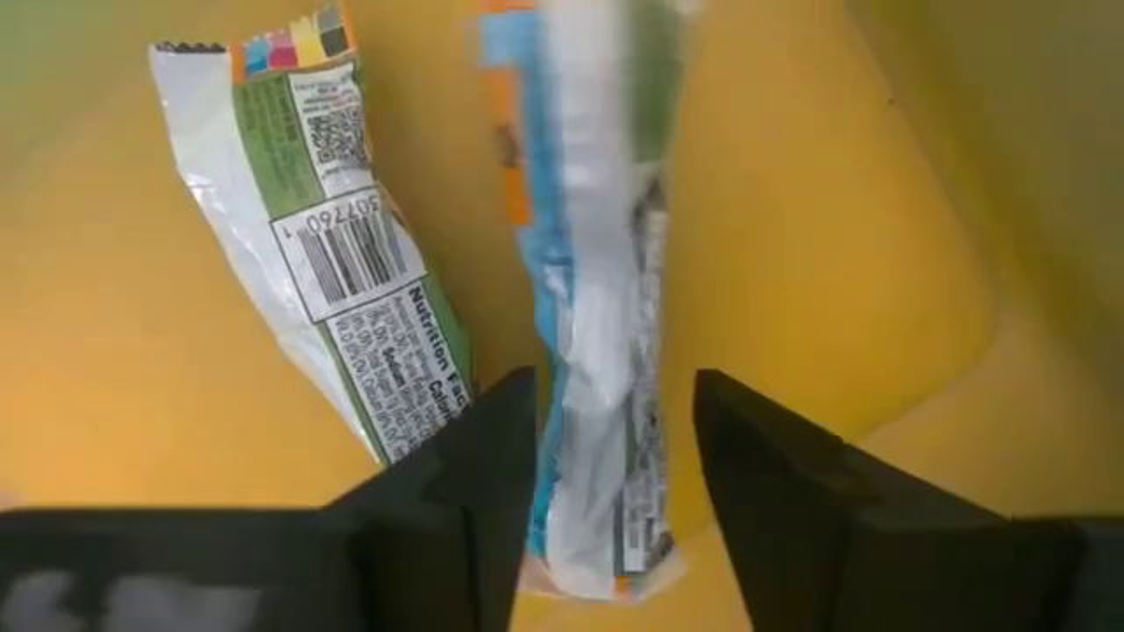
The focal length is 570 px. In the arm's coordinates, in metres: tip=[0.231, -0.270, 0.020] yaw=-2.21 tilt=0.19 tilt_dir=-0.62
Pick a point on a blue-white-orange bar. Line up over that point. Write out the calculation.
Blue-white-orange bar: pixel (589, 264)
Spot straight below the gripper: (615, 406)
Gap right in the image ≈ -0.007 m
Gap up in the image ≈ 0.027 m
Image right, in the arm's axes = (cos(yaw), sin(yaw)) = (cos(-2.21), sin(-2.21)) = (-0.597, -0.803)
Image up, in the arm's axes = (-sin(yaw), cos(yaw)) = (0.803, -0.597)
Move = gap right × image right + gap up × image up = -0.007 × (-0.597, -0.803) + 0.027 × (0.803, -0.597) = (0.026, -0.010) m
Goal = tip + move = (0.231, -0.270) + (0.026, -0.010) = (0.257, -0.280) m
Length of the move = √(0.026² + (-0.010)²) = 0.028 m
Already lined up (within 0.02 m)? 0.028 ≥ 0.02, so no
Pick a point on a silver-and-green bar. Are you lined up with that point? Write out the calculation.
Silver-and-green bar: pixel (325, 246)
Spot straight below the gripper: (615, 406)
Gap right in the image ≈ -0.053 m
Gap up in the image ≈ 0.030 m
Image right, in the arm's axes = (cos(yaw), sin(yaw)) = (cos(-2.21), sin(-2.21)) = (-0.597, -0.803)
Image up, in the arm's axes = (-sin(yaw), cos(yaw)) = (0.803, -0.597)
Move = gap right × image right + gap up × image up = -0.053 × (-0.597, -0.803) + 0.030 × (0.803, -0.597) = (0.056, 0.025) m
Goal = tip + move = (0.231, -0.270) + (0.056, 0.025) = (0.287, -0.245) m
Length of the move = √(0.056² + 0.025²) = 0.061 m
Lined up (within 0.02 m)? 0.061 ≥ 0.02, so no
